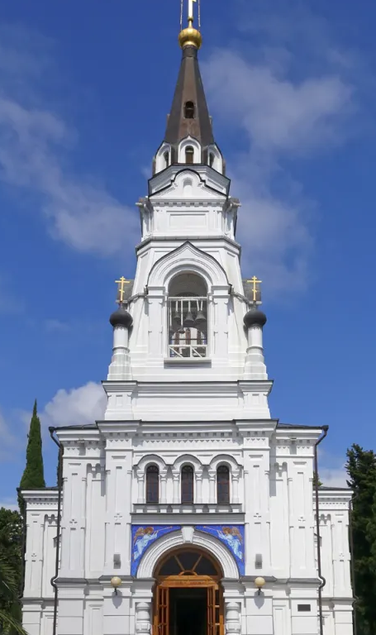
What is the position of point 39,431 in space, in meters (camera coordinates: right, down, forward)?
(-9.66, 7.38, 53.71)

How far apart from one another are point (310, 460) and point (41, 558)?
554 inches

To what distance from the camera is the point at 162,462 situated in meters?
27.6

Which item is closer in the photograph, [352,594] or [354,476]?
[352,594]

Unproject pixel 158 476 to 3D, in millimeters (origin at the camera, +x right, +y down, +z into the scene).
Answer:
(-992, 5305, 27587)

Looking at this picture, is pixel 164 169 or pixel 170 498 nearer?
pixel 170 498

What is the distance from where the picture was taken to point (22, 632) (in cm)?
1324

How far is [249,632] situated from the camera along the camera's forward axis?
25.5 meters

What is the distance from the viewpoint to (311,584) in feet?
87.8

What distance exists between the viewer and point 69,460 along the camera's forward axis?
28.4 meters

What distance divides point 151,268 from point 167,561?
10.4 m

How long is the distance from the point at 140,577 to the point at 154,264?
434 inches

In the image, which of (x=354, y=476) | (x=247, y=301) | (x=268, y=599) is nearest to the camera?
(x=268, y=599)

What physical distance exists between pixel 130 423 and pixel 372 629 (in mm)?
24545

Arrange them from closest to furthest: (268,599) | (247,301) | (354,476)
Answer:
(268,599) < (247,301) < (354,476)

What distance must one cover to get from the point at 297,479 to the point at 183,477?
3937mm

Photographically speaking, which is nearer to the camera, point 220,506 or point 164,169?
point 220,506

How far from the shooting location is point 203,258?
30.4m

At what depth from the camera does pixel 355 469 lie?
4479cm

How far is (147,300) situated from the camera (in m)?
30.0

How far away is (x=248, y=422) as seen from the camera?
90.1ft

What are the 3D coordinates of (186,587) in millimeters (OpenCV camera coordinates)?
(-53, 8611, 26388)

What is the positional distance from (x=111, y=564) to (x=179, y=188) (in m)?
14.2
